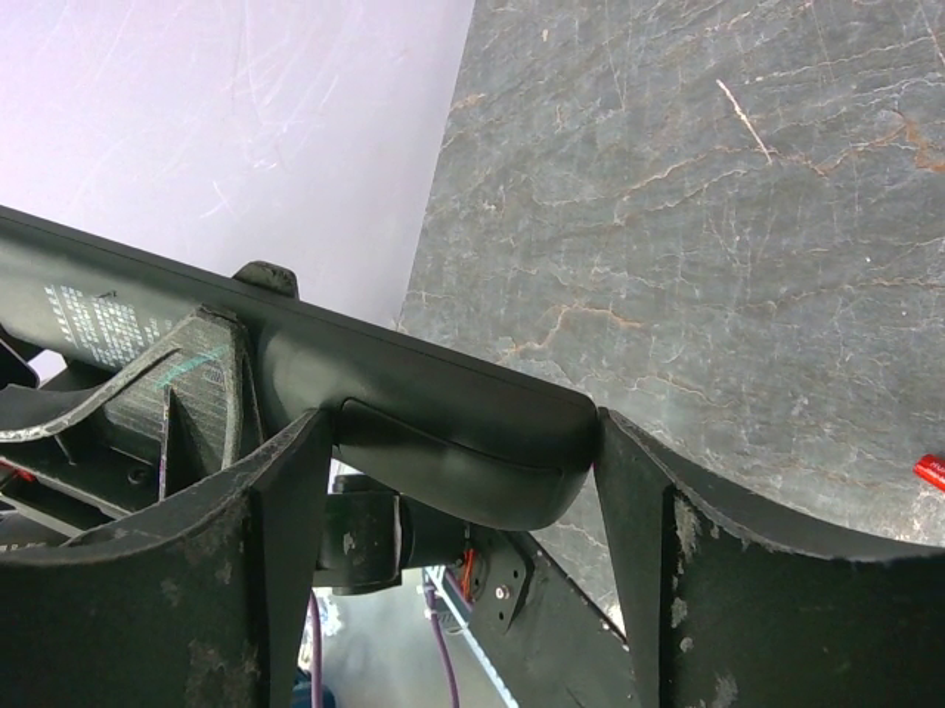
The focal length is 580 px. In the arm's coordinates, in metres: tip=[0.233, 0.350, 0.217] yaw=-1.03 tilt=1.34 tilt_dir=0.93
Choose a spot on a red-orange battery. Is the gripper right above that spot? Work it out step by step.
Red-orange battery: at (930, 468)
Spot straight below the gripper: (461, 425)
Gap right in the image ≈ 0.031 m
Gap up in the image ≈ -0.010 m
Image right, in the arm's axes = (cos(yaw), sin(yaw)) = (cos(-1.03), sin(-1.03)) = (0.515, -0.857)
Image up, in the arm's axes = (-sin(yaw), cos(yaw)) = (0.857, 0.515)
Move = gap right · image right + gap up · image up = 0.031 · (0.515, -0.857) + (-0.010) · (0.857, 0.515) = (0.007, -0.032) m
Goal = tip + move = (0.233, 0.350) + (0.007, -0.032) = (0.240, 0.318) m
Length of the move = √(0.007² + (-0.032)²) = 0.033 m
Lined up (within 0.02 m)? 0.033 ≥ 0.02, so no
